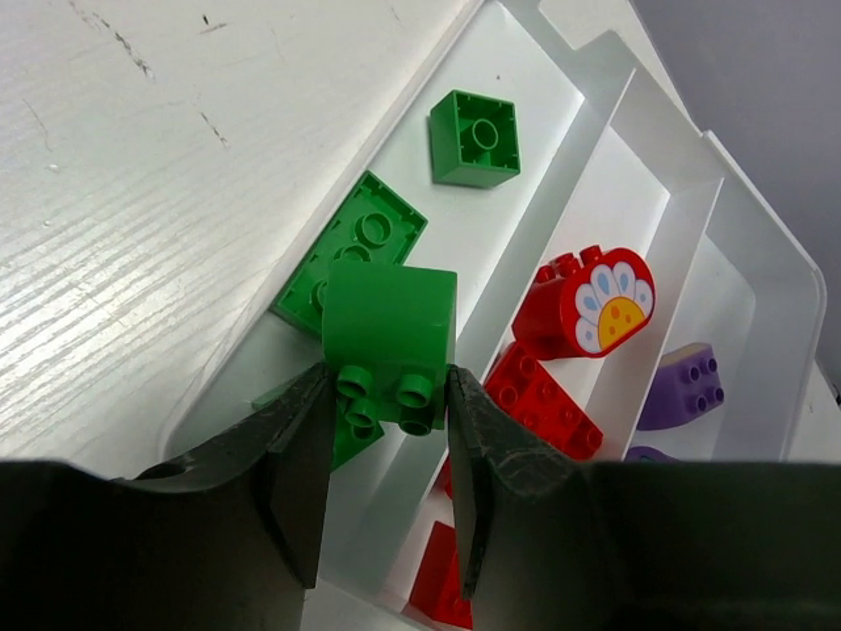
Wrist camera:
The small square green lego seen at x=471, y=125 measures 36 mm across.
In the comparison between the purple lego seen at x=685, y=393 and the small square green lego seen at x=471, y=125, the closer to the camera is the small square green lego.
